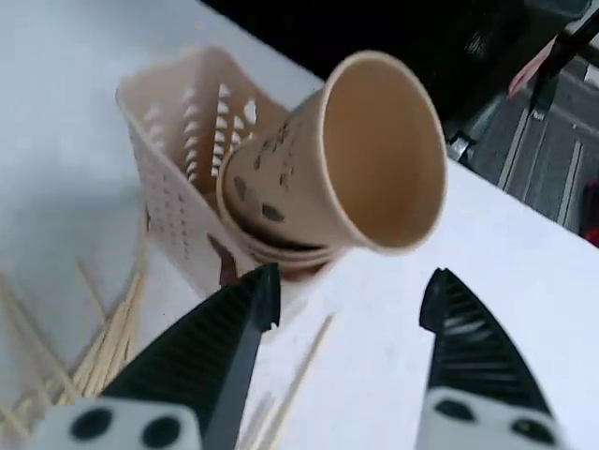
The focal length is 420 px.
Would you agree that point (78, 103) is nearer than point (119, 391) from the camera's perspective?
No

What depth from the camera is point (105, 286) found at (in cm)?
33.7

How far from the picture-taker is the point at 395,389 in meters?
0.342

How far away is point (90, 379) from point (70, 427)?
0.862 ft

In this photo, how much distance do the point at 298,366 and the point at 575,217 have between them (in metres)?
1.470

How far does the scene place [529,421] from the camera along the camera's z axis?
0.077 m

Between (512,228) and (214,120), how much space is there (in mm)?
323

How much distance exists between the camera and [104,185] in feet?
1.236

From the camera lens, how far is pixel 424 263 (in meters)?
0.400

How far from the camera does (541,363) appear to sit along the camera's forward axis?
381 millimetres

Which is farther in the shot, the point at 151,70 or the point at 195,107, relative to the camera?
the point at 195,107

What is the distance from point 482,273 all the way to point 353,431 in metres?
0.195

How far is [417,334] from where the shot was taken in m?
0.367

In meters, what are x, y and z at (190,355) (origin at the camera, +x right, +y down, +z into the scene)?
(-0.027, 0.029, 0.094)

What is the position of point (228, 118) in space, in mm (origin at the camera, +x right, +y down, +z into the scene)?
(-56, -74, 295)

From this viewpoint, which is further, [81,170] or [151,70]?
[81,170]

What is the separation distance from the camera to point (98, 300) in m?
0.331

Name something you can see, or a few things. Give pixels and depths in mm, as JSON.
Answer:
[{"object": "top cup", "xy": [379, 156], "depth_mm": 202}, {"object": "nested cups", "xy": [267, 212], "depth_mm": 182}]
